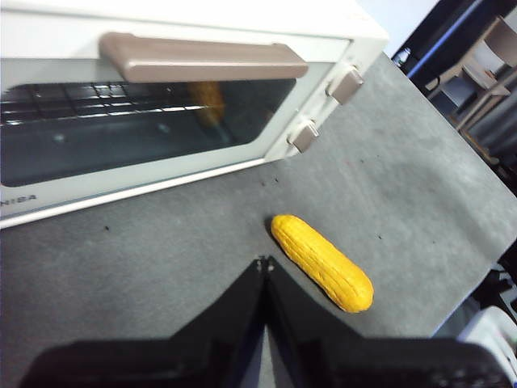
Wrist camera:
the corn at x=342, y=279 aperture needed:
1.6 inches.
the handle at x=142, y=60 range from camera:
6.6 inches.
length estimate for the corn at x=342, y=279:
5.2 inches.
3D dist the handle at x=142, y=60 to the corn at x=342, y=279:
11.0 inches.
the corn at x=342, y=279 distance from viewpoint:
14.4 inches.
